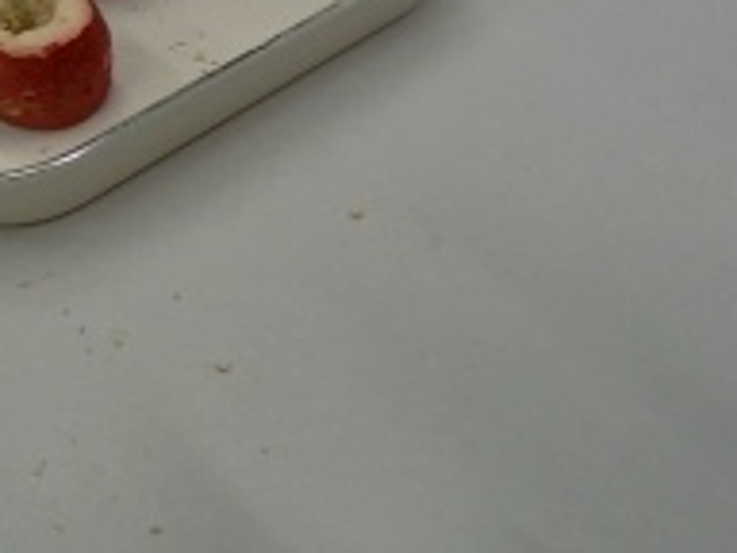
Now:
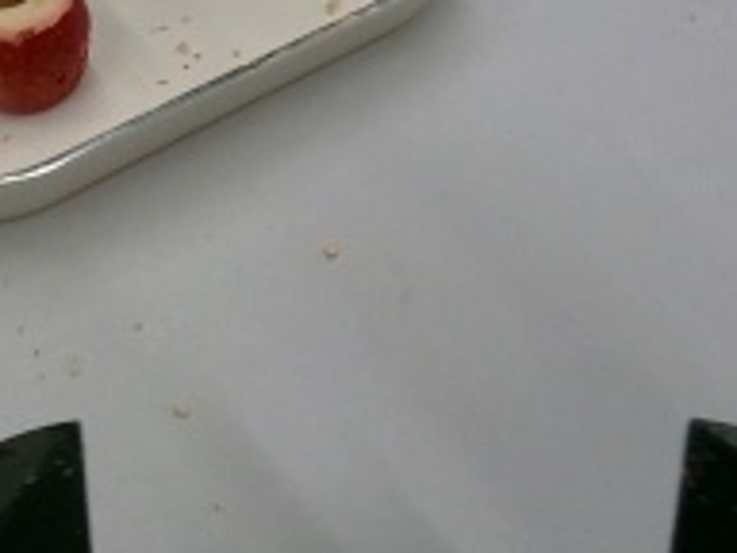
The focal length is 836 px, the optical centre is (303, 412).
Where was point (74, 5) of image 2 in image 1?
[94, 21]
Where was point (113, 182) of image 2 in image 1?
[144, 178]
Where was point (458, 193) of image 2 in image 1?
[476, 149]
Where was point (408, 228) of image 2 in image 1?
[430, 185]
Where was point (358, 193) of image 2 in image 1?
[378, 161]
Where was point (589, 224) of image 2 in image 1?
[612, 161]
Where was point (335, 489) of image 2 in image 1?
[381, 425]
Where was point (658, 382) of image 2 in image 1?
[705, 295]
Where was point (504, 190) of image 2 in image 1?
[522, 141]
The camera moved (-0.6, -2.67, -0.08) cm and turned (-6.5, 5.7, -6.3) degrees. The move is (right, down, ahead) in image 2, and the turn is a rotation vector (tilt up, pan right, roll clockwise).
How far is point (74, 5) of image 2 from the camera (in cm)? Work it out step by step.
Match in image 1: (94, 21)
Lens distortion: small
Corrected for the turn = (94, 21) rotated by (6.5, -5.7, 6.3) degrees = (41, -143)
Parallax in y = -143 - 5 = -148 px
Pixels from centre = -143 - 412 = -555 px
Depth = (focal length * move down - pixels from centre * move ahead) / parallax = (836 * (-2.67) - (-555) * (-0.08)) / (-148) = (-2232.12 - 44.4) / (-148) = -2276.52 / (-148) = 15.4 cm
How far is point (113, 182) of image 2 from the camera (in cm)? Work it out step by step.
Match in image 1: (144, 178)
Lens distortion: small
Corrected for the turn = (144, 178) rotated by (6.5, -5.7, 6.3) degrees = (82, 43)
Parallax in y = 43 - 182 = -139 px
Pixels from centre = 43 - 412 = -369 px
Depth = (focal length * move down - pixels from centre * move ahead) / parallax = (836 * (-2.67) - (-369) * (-0.08)) / (-139) = (-2232.12 - 29.52) / (-139) = -2261.64 / (-139) = 16.3 cm
